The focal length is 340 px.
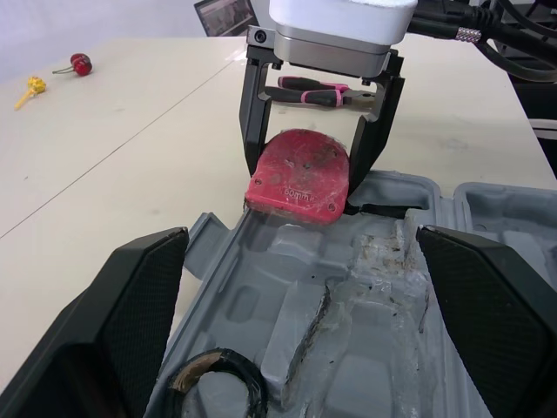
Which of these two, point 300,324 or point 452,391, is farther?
point 300,324

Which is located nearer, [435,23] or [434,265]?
[434,265]

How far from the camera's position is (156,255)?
0.079m

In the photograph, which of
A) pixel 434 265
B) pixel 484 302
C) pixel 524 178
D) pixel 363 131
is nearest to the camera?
pixel 484 302

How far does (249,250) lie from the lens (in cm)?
21.4

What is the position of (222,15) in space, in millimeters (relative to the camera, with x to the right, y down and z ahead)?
(-130, -510, 881)

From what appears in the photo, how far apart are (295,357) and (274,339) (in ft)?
0.044

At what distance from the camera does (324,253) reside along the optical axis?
0.204 metres

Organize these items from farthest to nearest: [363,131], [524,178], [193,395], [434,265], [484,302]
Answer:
[524,178] > [363,131] > [193,395] > [434,265] > [484,302]

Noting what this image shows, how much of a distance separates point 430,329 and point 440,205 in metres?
0.089

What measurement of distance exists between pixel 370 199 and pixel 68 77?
1.967 ft

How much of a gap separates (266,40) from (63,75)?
587 millimetres

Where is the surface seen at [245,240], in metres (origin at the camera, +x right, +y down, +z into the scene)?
(-0.017, 0.019, 0.219)

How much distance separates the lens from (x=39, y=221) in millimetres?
277

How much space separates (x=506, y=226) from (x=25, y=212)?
366 millimetres

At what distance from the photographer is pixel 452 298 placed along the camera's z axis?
8.3 cm

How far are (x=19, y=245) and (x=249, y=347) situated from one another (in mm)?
205

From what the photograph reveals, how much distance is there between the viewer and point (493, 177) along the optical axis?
264mm

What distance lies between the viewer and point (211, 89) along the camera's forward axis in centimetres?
47.7

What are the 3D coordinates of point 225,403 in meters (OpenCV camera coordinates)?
(-0.020, 0.083, 0.145)

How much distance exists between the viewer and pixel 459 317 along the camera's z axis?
79 mm

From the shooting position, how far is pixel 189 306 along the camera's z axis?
177 mm

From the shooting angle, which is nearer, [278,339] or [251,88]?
[278,339]
